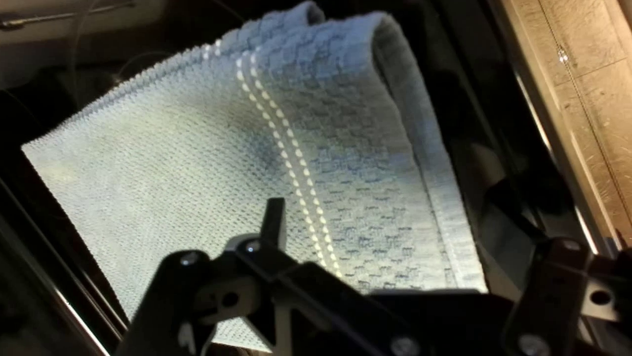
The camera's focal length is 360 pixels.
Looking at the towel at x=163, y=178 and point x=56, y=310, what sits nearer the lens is the towel at x=163, y=178.
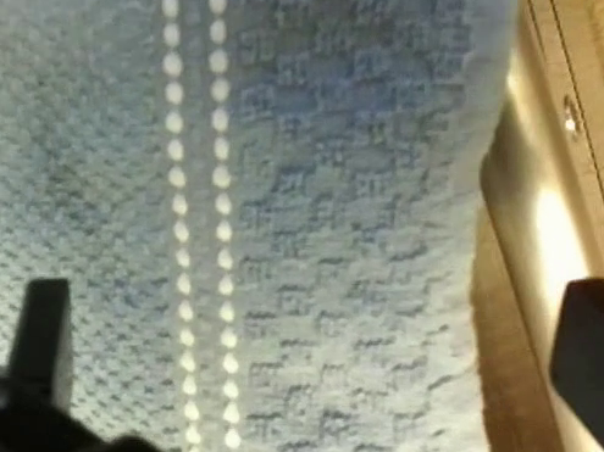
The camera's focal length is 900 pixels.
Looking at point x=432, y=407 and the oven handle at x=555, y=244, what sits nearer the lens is point x=432, y=407.
